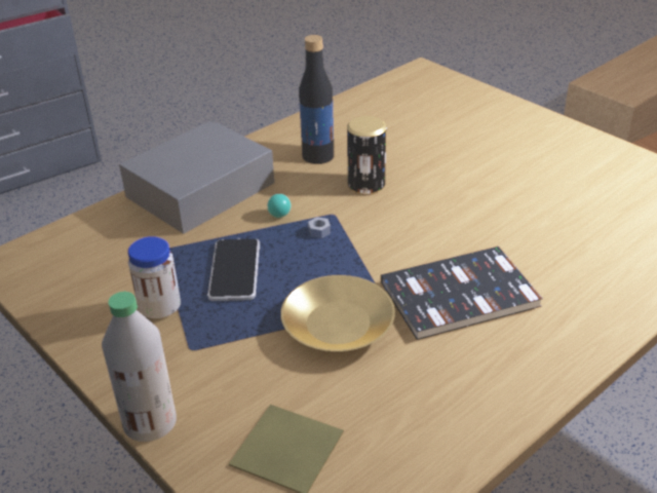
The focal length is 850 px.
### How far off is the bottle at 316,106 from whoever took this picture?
Approximately 1.49 m.

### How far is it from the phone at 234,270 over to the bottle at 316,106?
Approximately 0.36 m.

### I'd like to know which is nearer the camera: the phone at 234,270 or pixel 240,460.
Pixel 240,460.

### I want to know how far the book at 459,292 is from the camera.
Approximately 1.24 m.

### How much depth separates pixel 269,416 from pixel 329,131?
Approximately 0.45 m.

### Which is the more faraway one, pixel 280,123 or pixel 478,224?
Pixel 280,123.

